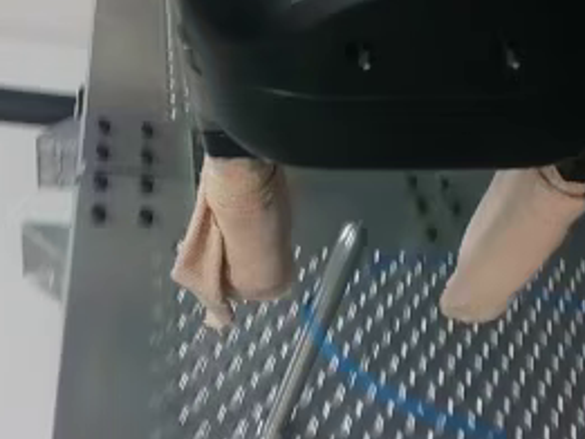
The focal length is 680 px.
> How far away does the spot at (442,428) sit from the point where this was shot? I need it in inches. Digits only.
15.7
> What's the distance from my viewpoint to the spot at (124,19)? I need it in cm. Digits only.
62.7
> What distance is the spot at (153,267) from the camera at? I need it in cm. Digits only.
43.9
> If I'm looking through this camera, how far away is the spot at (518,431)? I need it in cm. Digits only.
41.0
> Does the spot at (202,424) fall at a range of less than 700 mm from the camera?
Yes.
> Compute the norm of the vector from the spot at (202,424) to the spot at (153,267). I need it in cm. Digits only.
11.2
